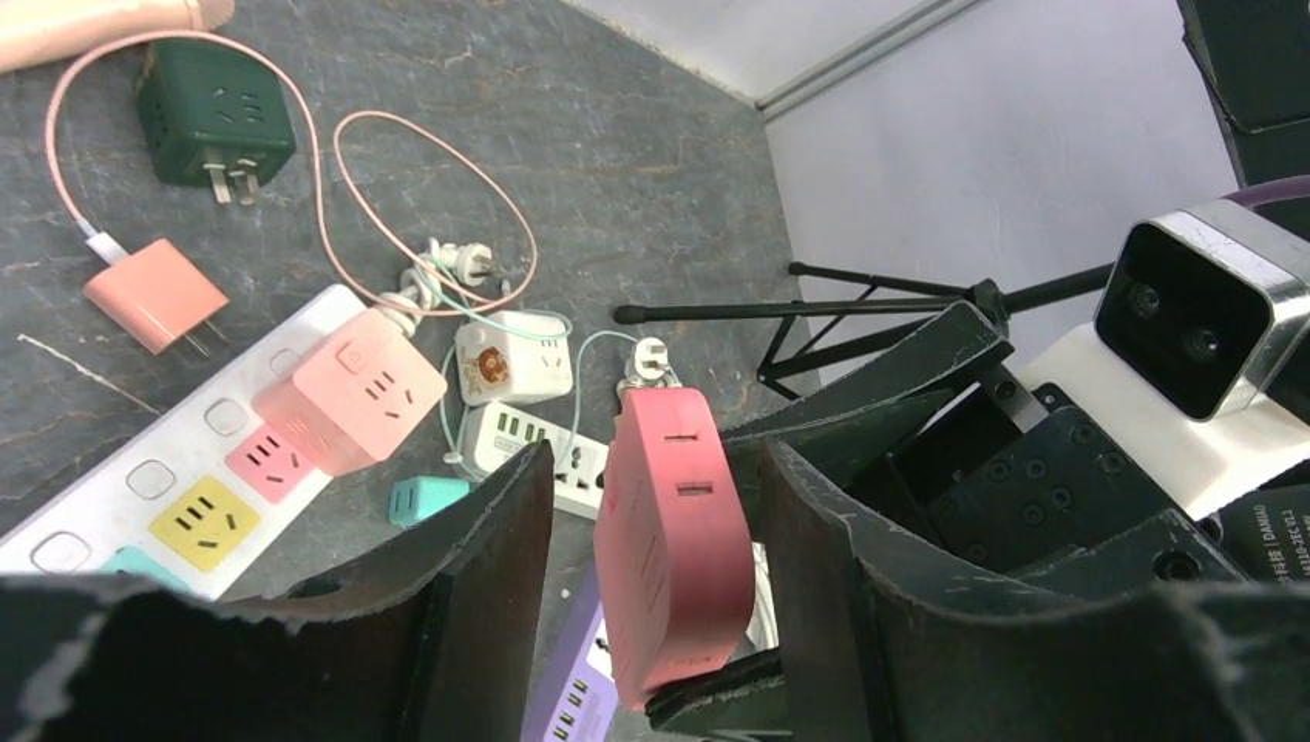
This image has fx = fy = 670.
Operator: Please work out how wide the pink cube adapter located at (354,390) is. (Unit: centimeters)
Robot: ~8 cm
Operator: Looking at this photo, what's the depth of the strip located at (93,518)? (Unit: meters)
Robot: ~0.29 m
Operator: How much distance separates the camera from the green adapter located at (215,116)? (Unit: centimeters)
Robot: ~34 cm
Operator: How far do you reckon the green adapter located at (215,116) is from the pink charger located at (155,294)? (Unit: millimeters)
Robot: ~95 mm
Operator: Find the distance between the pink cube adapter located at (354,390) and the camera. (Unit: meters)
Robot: ~0.32 m
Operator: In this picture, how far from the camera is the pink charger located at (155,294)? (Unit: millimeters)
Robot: ~326 mm
